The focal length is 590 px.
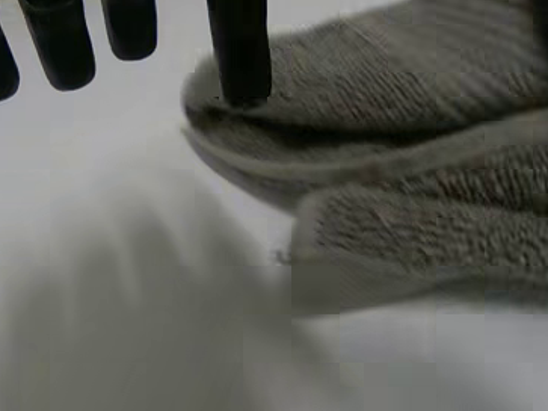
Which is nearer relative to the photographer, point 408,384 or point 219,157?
point 408,384

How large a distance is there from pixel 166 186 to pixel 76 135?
0.275 ft

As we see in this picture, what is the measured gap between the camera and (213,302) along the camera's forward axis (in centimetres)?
19.7

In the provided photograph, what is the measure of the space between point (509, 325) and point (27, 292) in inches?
6.48

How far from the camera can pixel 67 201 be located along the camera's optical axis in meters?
0.258

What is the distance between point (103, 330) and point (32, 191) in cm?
10.5

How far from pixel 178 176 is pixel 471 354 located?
0.146m

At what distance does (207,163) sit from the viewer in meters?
0.268

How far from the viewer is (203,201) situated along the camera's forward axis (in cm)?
24.4

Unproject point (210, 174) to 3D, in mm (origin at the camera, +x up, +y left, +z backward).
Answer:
(13, 28, -260)

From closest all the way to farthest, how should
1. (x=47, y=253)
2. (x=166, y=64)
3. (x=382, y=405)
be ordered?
(x=382, y=405) → (x=47, y=253) → (x=166, y=64)

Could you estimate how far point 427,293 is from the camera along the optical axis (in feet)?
0.623

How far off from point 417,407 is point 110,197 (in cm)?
15.8

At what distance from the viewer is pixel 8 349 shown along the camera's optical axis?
0.625 feet

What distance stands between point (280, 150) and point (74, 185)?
0.098 meters

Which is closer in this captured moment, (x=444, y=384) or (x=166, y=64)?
(x=444, y=384)

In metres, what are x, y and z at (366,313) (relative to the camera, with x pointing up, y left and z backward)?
(-0.034, -0.029, -0.187)

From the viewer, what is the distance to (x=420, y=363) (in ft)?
0.559

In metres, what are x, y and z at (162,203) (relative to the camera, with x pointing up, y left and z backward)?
(0.001, 0.047, -0.247)

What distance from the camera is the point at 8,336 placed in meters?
0.196

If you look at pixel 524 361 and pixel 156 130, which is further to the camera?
pixel 156 130

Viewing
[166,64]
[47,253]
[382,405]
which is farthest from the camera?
[166,64]

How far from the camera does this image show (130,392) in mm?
172
